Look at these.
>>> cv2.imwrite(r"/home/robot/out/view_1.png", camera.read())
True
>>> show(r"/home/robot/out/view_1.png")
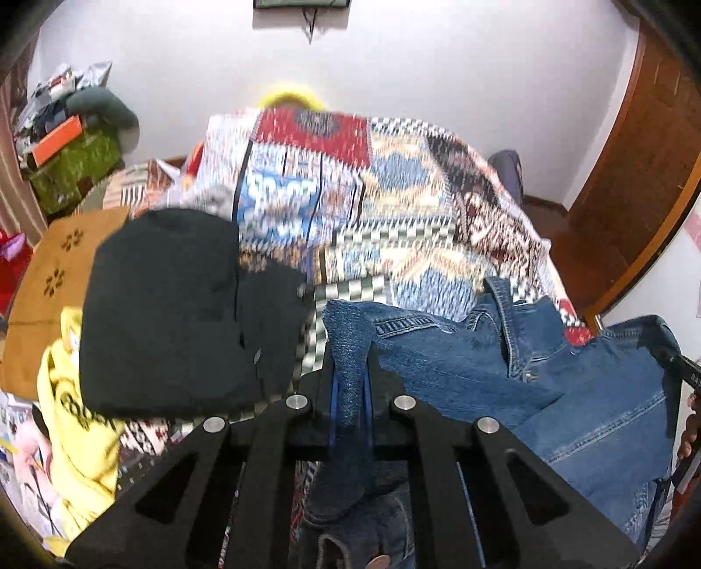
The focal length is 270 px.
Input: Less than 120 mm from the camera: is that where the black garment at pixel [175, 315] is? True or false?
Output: false
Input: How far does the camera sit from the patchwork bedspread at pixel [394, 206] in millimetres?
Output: The patchwork bedspread at pixel [394, 206] sits about 458 mm away.
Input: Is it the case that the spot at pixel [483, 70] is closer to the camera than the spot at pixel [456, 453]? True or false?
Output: false
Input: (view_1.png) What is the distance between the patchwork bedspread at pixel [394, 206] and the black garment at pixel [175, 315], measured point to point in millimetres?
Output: Around 382 mm.
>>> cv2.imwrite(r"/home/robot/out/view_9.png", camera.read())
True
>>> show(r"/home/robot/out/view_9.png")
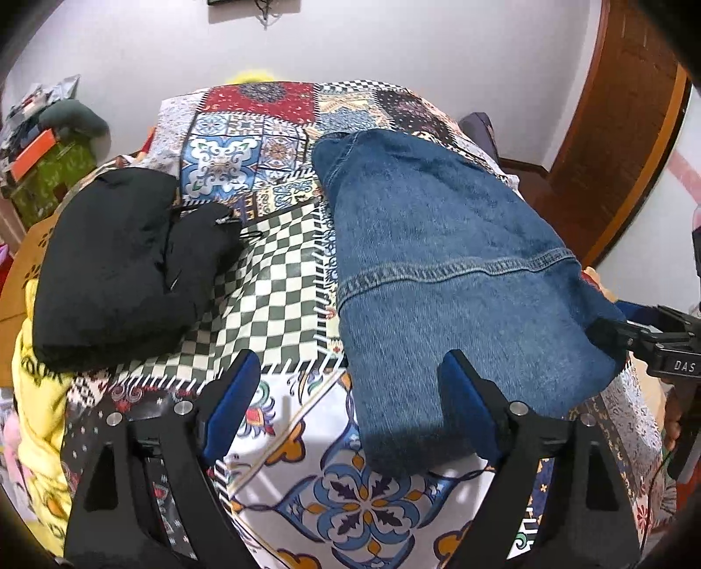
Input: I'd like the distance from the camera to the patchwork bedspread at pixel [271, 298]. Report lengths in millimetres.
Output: Its depth is about 229 mm.
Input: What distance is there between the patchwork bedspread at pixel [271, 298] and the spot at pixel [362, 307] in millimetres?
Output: About 109 mm apart.
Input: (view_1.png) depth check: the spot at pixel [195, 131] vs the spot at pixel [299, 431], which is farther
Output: The farther one is the spot at pixel [195, 131].
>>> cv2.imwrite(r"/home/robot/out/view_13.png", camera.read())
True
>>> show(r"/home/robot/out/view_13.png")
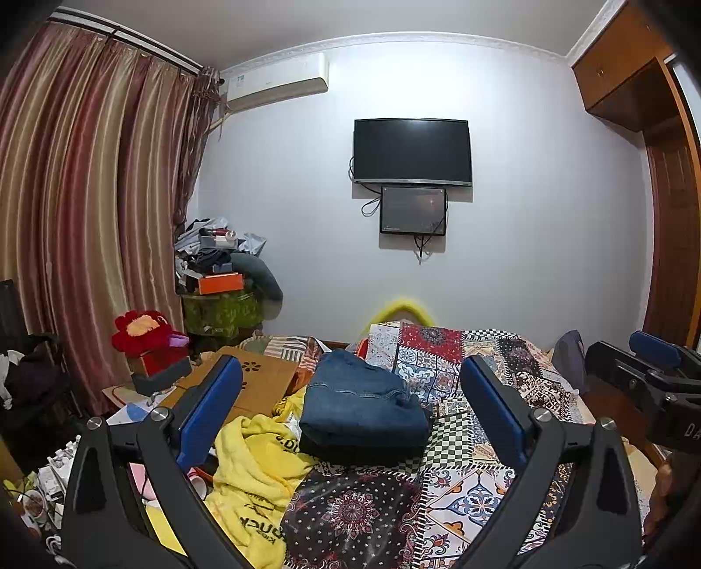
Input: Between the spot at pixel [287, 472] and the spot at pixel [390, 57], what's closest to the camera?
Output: The spot at pixel [287, 472] is nearer the lens.
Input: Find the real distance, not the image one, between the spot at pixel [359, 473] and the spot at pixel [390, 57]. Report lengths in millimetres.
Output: 2207 mm or so.
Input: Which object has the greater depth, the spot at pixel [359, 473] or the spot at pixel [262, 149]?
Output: The farther one is the spot at pixel [262, 149].
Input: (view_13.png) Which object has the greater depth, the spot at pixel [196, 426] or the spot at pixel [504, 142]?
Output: The spot at pixel [504, 142] lies farther out.
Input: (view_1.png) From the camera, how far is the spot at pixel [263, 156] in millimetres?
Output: Roughly 410 mm.
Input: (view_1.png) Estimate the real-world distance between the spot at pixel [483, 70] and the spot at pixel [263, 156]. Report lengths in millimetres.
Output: Around 1279 mm.
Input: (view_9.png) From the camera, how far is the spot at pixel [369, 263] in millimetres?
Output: Close to 166 mm.
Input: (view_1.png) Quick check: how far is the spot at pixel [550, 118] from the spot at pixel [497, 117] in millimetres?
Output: Close to 426 mm.
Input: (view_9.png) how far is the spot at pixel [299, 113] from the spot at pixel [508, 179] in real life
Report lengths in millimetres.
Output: Around 451 mm.
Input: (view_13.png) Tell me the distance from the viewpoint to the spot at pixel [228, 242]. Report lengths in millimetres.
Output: I'd estimate 1634 mm.
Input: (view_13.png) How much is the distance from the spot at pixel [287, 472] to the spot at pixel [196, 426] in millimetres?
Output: Estimated: 438 mm.
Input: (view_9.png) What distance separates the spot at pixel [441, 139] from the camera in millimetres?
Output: 451 mm.
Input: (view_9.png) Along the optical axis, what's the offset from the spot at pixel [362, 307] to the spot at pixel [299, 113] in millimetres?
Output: I'd say 330 mm.
